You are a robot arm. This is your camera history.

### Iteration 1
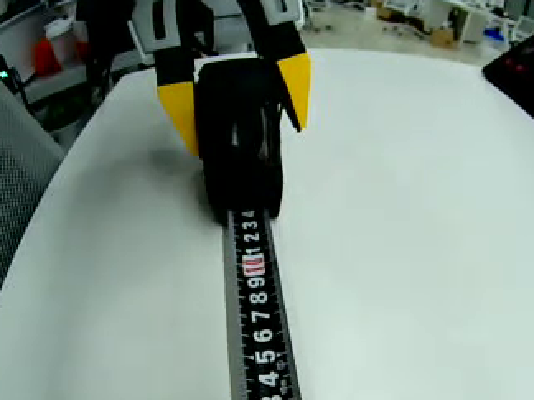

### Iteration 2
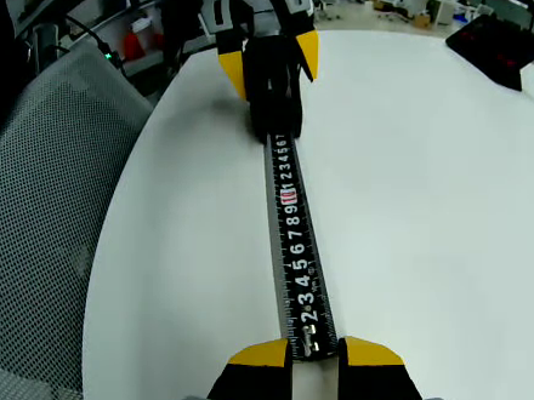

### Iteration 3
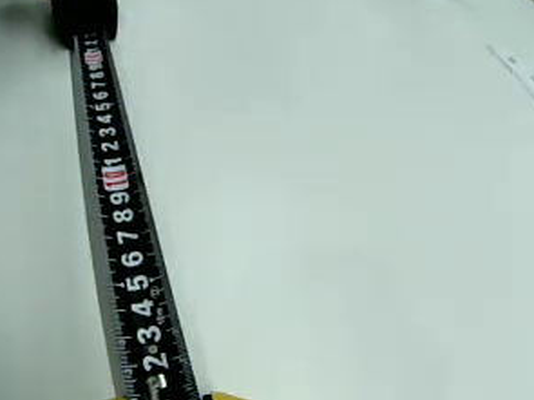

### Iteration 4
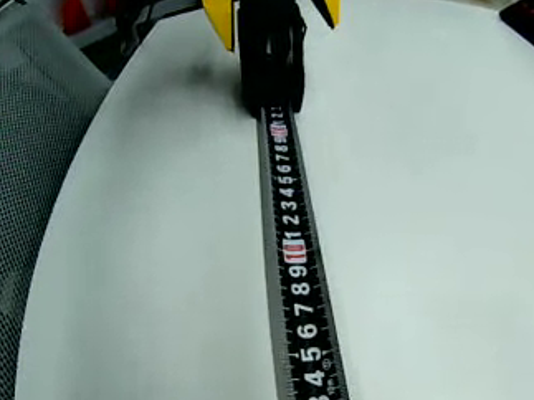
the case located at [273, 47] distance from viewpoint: 24cm
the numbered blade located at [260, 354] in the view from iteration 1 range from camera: 13cm
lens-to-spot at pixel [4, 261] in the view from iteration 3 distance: 13cm
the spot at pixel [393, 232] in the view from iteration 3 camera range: 18cm
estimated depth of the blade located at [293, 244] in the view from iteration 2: 15cm
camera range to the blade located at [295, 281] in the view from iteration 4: 15cm
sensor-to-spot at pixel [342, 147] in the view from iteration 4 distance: 22cm
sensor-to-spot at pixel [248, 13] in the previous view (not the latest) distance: 27cm
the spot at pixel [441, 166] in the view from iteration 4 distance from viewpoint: 20cm
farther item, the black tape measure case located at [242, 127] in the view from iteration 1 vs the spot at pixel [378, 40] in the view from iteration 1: the spot at pixel [378, 40] in the view from iteration 1
